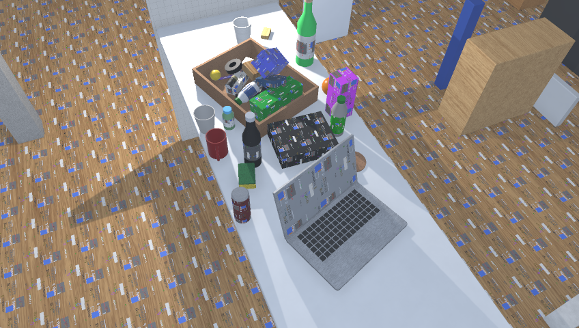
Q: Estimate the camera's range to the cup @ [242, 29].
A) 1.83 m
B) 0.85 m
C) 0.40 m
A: A
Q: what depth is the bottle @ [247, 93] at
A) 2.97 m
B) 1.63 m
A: B
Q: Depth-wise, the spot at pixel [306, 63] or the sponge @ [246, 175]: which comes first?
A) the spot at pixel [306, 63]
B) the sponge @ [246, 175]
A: B
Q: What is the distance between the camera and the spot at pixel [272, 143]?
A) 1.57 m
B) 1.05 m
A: A
